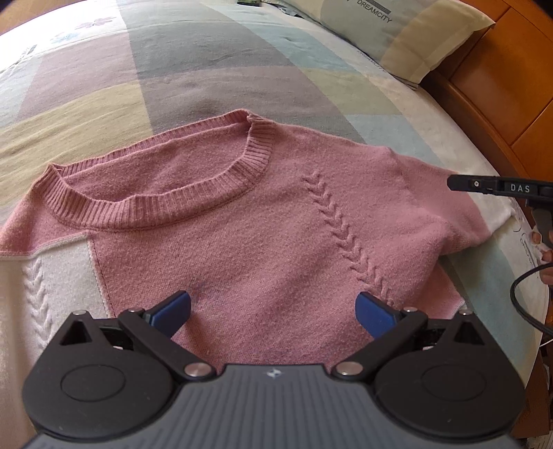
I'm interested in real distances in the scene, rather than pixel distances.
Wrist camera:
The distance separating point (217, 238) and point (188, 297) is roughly 5 cm.
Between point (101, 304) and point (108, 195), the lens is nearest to point (101, 304).
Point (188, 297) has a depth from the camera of 13 cm.
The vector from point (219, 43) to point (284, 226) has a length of 35 cm.
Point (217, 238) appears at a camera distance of 18 cm.
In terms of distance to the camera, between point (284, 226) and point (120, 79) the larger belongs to point (120, 79).
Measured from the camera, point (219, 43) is 33 cm away.
